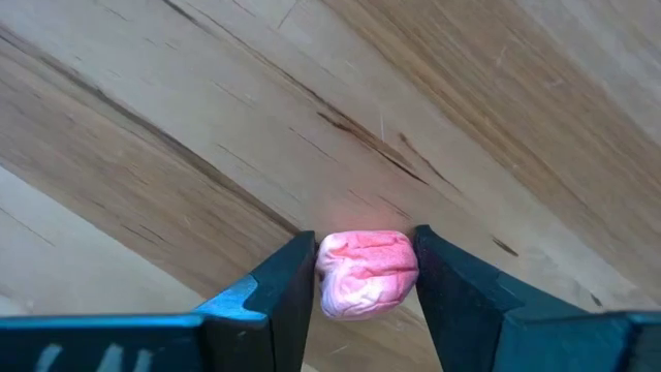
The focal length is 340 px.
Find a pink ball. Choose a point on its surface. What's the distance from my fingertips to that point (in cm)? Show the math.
Where the fingertips would meet: pixel (366, 244), depth ≈ 10.9 cm
Pink ball: pixel (366, 259), depth ≈ 9.0 cm
Forward = object depth - fingertip depth = 9.0 - 10.9 = -1.9 cm
Right of the fingertips ≈ -0.2 cm
Down from the fingertips ≈ 0.1 cm
Total distance = √(forward² + right² + down²) = √((-1.9)² + (-0.2)² + 0.1²) = 1.9 cm
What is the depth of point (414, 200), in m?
0.104
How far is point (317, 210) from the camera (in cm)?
10.6
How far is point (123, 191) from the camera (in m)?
0.106
